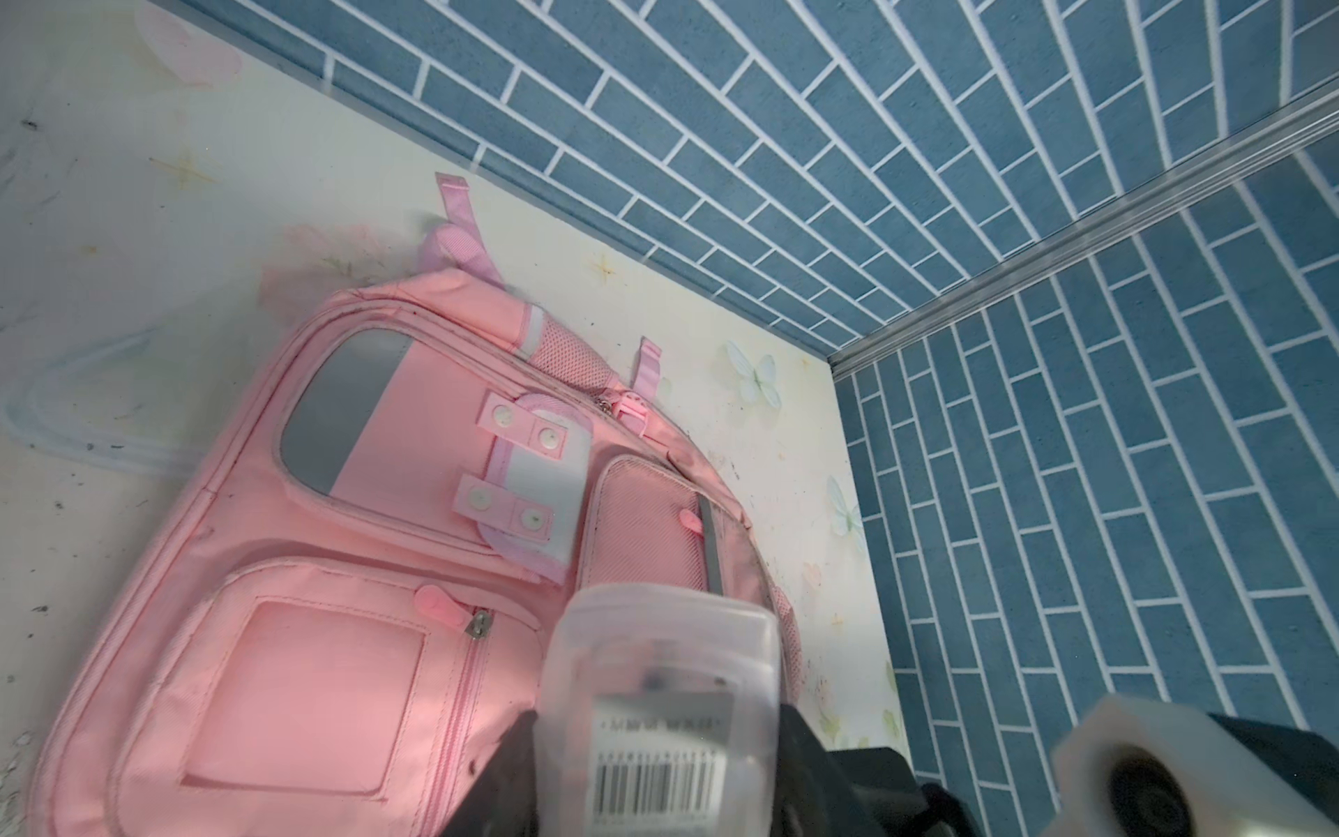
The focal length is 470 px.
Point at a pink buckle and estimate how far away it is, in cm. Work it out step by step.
Location: (485, 501)
Opposite edges: (457, 492), (550, 528)
Span in the image = √((550 − 457)² + (528 − 492)²) = 100 px
True span ≈ 5.9 cm
Distance = focal length × true span / span in the image = 470 × 5.9 / 100 = 27.7 cm
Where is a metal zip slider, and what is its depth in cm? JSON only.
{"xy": [481, 623], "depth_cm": 25.9}
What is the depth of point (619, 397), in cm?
39.0
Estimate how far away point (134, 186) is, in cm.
27.6
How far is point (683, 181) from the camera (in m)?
0.49
